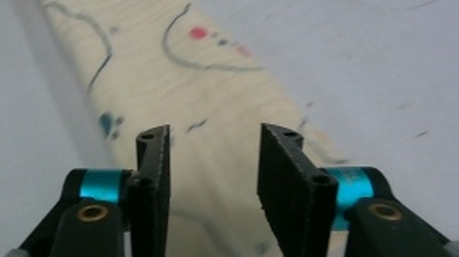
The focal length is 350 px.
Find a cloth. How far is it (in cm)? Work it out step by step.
Position in the image: (170, 73)
Edges: (106, 136), (257, 62)
Apparent size = √((257 - 106)² + (136 - 62)²) = 168 px
Physical size ≈ 7.6 cm
Distance from the camera = focal length × physical size / apparent size = 350 × 7.6 / 168 = 15.8 cm
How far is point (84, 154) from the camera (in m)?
0.16
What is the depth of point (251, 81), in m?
0.15
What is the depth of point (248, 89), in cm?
15.0
